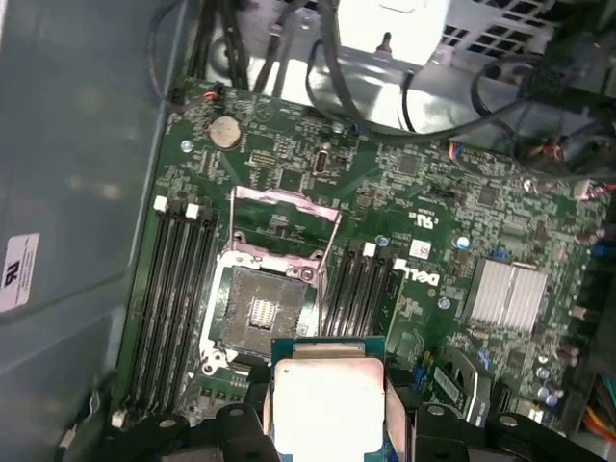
Operator: In three-dimensional space, how far apart are the cpu near <327, 405> and the socket near <262, 310>?
[A] 5.0 inches
[B] 1.5 inches
[C] 2.7 inches
Robot: A
Operator: I'm trying to figure out if the cpu near <327, 405> or the socket near <262, 310> is closer to the camera. Which?
[A] the cpu
[B] the socket
Robot: A
Operator: Estimate the camera's range to the point at <378, 445>.
[A] 10.2 inches
[B] 5.7 inches
Robot: B
Operator: How far would I have to move to get from the point at <378, 445> to the point at <188, 83> in a straight line?
[A] 4.7 inches
[B] 9.3 inches
[C] 18.4 inches
Robot: B
Operator: Checking: how far is the point at <326, 391> from my camera right now?
[A] 11.6 inches
[B] 5.5 inches
Robot: B
Operator: what depth is the point at <188, 83> at
[A] 9.9 inches
[B] 6.4 inches
Robot: A
